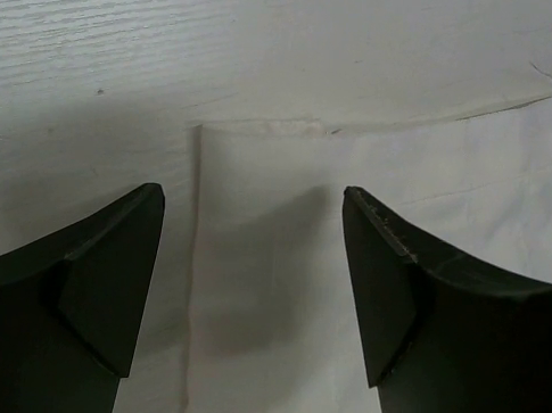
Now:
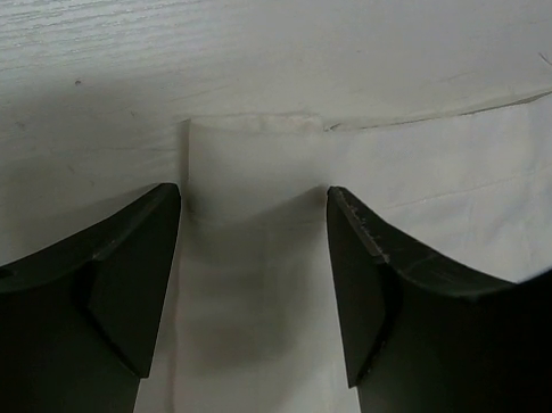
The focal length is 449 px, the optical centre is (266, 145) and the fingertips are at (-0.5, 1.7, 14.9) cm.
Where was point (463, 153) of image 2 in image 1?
[460, 155]
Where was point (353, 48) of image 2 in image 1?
[352, 58]
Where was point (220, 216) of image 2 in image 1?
[229, 215]
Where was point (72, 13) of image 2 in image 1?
[95, 29]
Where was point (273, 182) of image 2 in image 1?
[279, 182]
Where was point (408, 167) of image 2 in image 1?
[407, 169]
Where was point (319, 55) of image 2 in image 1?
[320, 65]
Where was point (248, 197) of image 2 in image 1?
[256, 196]
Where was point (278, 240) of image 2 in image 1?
[284, 237]
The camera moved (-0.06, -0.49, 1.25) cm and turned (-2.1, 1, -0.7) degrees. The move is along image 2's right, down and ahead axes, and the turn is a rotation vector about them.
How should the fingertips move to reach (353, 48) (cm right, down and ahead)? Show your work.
In image 1: (352, 58)
Lens distortion: small
Corrected for the turn = (352, 58) rotated by (2.1, -1, 0.7) degrees = (346, 42)
Disparity in x = 346 - 353 = -7 px, too small to triangulate
Depth by eye ≈ 17.1 cm
Right of the camera = (x - centre x) · depth / focal length = (353 - 266) · 17.1 / 449 = 3.3 cm
Down from the camera = (y - centre y) · depth / focal length = (48 - 145) · 17.1 / 449 = -3.7 cm
From the fingertips = (right, down, depth) - fingertips = (3.3, -3.7, 17.1) - (-0.5, 1.7, 14.9) = (3.8, -5.4, 2.2) cm
Is that point where the fingertips would close? no
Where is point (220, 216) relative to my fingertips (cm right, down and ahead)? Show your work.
In image 1: (229, 215)
Lens distortion: small
Corrected for the turn = (229, 215) rotated by (2.1, -1, 0.7) degrees = (221, 198)
Disparity in y = 198 - 216 = -18 px
Pixels from centre = 198 - 145 = 53 px
Depth = (focal length · move down - pixels from centre · move ahead) / disparity = (449 · (-0.49) - 53 · 1.25) / (-18) = (-220.01 - 66.25) / (-18) = -286.26 / (-18) = 15.9 cm
Right of the camera = (x - centre x) · depth / focal length = (220 - 266) · 15.9 / 449 = -1.6 cm
Down from the camera = (y - centre y) · depth / focal length = (216 - 145) · 15.9 / 449 = 2.5 cm
From the fingertips = (right, down, depth) - fingertips = (-1.6, 2.5, 15.9) - (-0.5, 1.7, 14.9) = (-1.1, 0.8, 1.0) cm
Is that point where the fingertips would close? maybe
